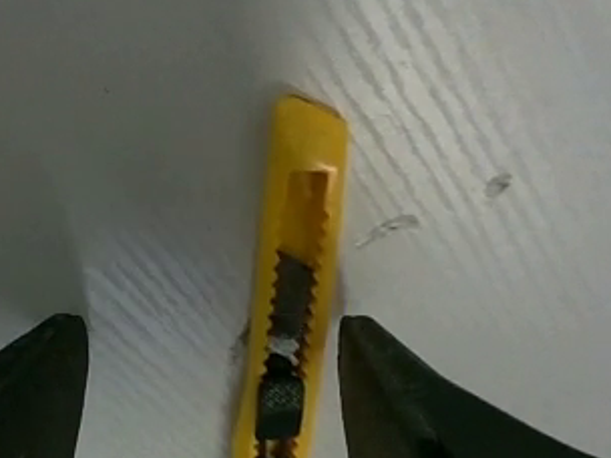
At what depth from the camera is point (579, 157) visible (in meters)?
0.149

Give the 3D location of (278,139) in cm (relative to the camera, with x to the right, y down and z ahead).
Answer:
(-0.5, -1.5, 13.3)

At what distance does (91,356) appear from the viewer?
0.497 ft

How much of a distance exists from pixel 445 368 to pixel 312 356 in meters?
0.032

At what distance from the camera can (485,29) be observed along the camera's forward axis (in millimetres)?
134

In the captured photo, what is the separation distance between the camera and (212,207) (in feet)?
0.461

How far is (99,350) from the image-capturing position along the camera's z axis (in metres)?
0.151

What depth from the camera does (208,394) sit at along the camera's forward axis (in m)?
0.160

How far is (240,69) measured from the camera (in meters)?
0.130

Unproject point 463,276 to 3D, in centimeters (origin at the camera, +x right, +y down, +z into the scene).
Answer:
(3.1, 0.9, 15.7)

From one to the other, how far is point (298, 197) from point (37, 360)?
0.168ft

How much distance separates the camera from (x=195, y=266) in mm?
146

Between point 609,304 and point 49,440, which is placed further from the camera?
point 609,304

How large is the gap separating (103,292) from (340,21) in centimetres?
6.5

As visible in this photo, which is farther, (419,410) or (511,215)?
(511,215)

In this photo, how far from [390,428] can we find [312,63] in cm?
6.2

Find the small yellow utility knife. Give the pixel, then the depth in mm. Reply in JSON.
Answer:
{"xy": [288, 316], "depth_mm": 147}

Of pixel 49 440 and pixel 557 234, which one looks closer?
pixel 49 440
